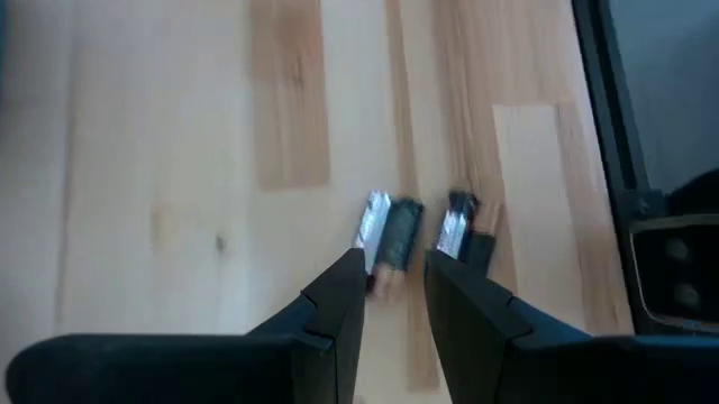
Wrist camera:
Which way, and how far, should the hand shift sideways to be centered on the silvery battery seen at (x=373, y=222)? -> left 0.5 cm
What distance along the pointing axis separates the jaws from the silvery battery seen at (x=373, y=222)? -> about 5.5 cm
